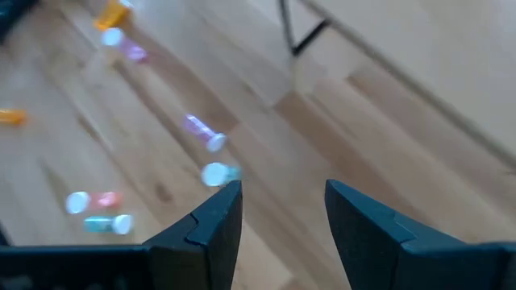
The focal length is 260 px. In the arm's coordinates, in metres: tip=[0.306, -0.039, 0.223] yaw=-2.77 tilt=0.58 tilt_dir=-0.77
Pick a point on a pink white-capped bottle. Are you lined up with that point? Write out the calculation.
Pink white-capped bottle: at (212, 138)
Spot straight below the gripper: (320, 189)
Error right in the picture ~ -0.147 m
Error up in the picture ~ 0.070 m
Picture right, in the arm's axes = (cos(yaw), sin(yaw)) = (cos(-2.77), sin(-2.77)) = (-0.932, -0.363)
Picture up, in the arm's axes = (-sin(yaw), cos(yaw)) = (0.363, -0.932)
Move = error right * picture right + error up * picture up = -0.147 * (-0.932, -0.363) + 0.070 * (0.363, -0.932) = (0.162, -0.012) m
Goal = tip + move = (0.306, -0.039) + (0.162, -0.012) = (0.468, -0.051) m
Distance to move = sqrt(0.162**2 + (-0.012)**2) = 0.162 m
Lined up (within 0.02 m)? 0.162 >= 0.02, so no
